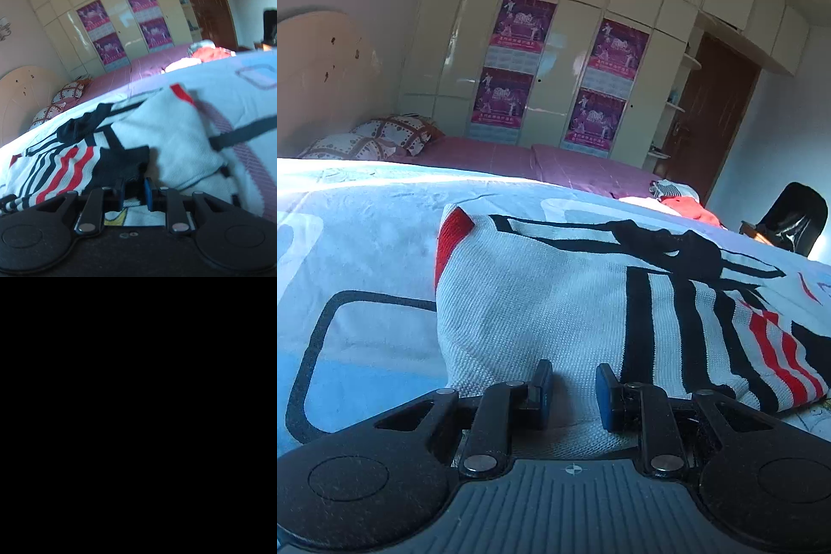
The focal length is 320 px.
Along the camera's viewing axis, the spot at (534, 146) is 178 cm out.
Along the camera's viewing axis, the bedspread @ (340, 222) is 22 cm out.
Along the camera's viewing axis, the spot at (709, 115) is 275 cm out.
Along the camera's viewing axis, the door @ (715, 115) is 275 cm out.
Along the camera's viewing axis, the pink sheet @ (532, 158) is 160 cm out.
